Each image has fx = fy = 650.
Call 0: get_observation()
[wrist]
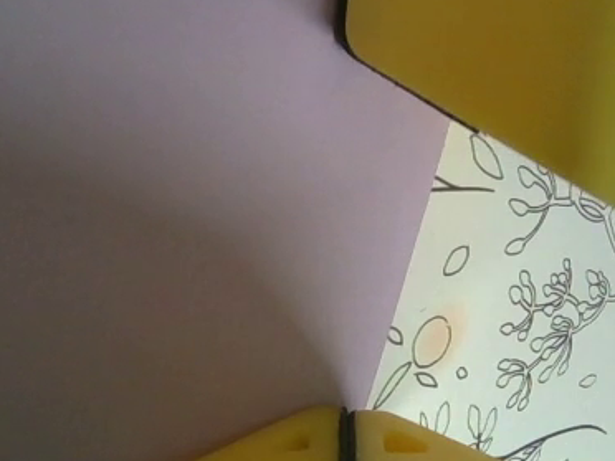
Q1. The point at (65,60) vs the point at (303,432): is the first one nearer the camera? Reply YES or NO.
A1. YES

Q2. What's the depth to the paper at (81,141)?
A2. 6.4 centimetres.

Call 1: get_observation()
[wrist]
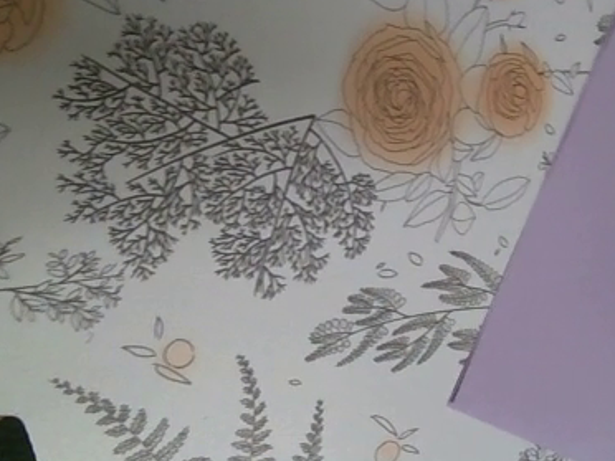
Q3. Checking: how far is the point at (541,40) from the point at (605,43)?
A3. Best guess: 3.1 centimetres.

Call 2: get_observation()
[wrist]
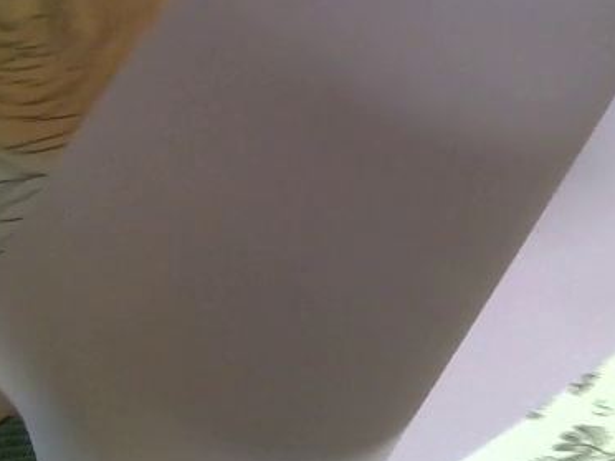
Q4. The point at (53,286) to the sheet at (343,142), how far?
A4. Close to 5.1 centimetres.

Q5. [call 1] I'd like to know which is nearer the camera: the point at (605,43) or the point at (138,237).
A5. Pretty sure it's the point at (138,237).

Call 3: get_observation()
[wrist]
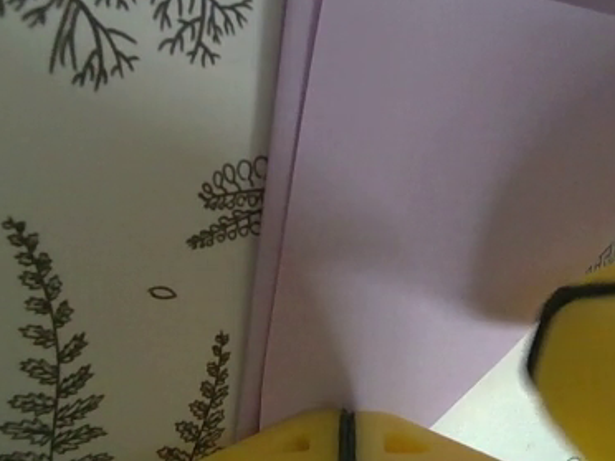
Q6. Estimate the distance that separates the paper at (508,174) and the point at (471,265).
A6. approx 1.5 centimetres

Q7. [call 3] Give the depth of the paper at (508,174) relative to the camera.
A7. 9.7 centimetres.

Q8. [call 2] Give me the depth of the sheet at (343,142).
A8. It's about 10.8 centimetres away.

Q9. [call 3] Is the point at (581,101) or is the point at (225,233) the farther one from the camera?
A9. It's the point at (581,101).

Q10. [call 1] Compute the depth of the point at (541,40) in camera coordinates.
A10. The point at (541,40) sits about 20.0 centimetres away.

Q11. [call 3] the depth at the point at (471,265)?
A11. It's 9.8 centimetres away.

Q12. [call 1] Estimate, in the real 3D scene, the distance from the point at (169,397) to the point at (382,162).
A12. That's roughly 8.2 centimetres.

